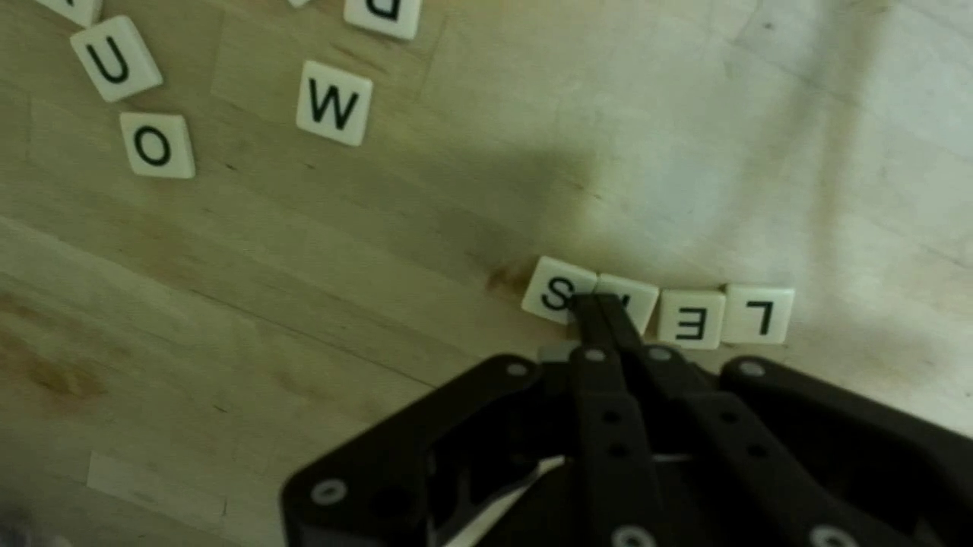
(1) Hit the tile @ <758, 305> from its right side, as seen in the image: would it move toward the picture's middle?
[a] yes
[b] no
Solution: [a]
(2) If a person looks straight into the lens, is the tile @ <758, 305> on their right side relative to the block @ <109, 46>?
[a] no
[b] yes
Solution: [a]
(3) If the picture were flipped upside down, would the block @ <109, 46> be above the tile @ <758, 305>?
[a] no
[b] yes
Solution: [a]
